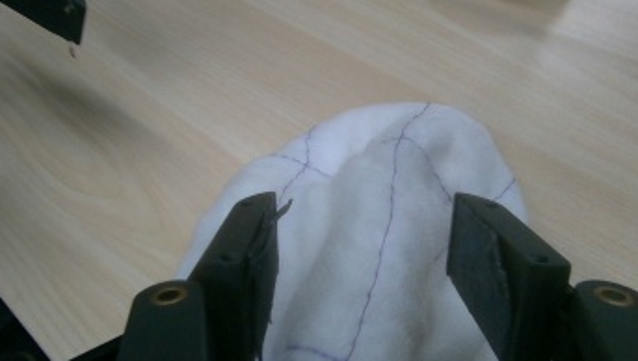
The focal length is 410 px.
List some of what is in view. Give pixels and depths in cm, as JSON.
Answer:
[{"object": "cloth", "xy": [371, 224], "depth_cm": 9.2}]

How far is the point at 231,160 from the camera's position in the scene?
189mm

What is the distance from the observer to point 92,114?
0.213 meters

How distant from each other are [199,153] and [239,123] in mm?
24

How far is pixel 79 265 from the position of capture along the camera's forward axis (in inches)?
6.81

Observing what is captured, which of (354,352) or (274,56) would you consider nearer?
(354,352)

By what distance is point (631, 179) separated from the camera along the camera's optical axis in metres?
0.163

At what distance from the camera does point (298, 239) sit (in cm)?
10.3

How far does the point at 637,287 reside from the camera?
0.468 ft

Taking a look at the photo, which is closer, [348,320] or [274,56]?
[348,320]

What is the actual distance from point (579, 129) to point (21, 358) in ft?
0.668

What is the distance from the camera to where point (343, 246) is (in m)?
0.088

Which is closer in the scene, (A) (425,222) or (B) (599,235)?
(A) (425,222)

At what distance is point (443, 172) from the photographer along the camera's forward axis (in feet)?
0.415

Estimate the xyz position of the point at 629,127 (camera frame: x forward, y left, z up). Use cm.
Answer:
(17.5, -13.7, 2.3)

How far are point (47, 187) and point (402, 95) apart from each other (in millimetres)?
176

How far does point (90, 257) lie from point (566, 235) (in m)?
0.197

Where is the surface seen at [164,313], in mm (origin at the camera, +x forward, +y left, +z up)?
(60, 23, -20)
